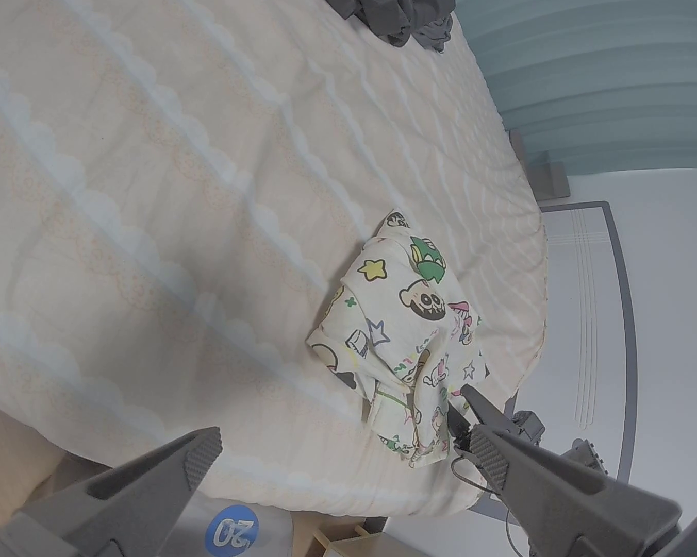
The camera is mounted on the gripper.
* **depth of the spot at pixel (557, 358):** 81 centimeters.
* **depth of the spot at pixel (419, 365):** 24 centimeters.
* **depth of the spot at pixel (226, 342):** 16 centimeters.
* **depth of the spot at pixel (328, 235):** 23 centimeters.
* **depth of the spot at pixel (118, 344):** 11 centimeters.
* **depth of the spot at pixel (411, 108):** 36 centimeters.
